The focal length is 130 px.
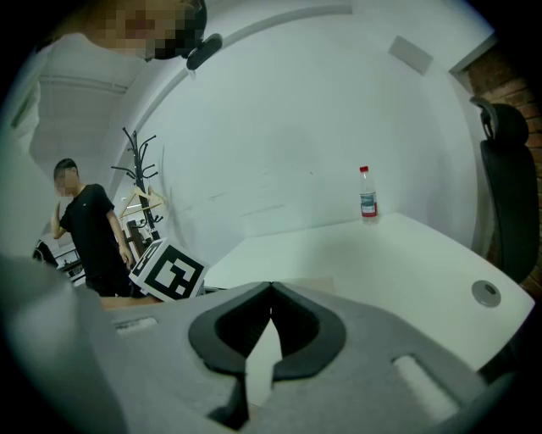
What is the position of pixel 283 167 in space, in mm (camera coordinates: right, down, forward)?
(59, -236, 598)

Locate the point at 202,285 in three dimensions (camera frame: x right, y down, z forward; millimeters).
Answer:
(-85, 87, 137)

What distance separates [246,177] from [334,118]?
20.87 inches

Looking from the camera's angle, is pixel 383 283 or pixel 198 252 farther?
pixel 198 252

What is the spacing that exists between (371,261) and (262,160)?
613 mm

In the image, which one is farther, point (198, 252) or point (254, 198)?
point (198, 252)

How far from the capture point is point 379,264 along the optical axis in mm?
245

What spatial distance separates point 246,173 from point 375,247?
65.3cm

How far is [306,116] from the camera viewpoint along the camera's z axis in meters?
0.506

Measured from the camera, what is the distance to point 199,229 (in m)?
0.877

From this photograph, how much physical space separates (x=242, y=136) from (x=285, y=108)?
0.268 m

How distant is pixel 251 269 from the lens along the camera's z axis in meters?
0.413

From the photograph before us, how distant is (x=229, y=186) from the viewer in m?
0.713

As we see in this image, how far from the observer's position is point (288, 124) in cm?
54.0

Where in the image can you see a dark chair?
(507, 187)

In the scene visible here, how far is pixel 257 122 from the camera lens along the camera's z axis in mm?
580

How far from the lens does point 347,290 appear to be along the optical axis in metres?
0.220

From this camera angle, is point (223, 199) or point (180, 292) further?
point (223, 199)
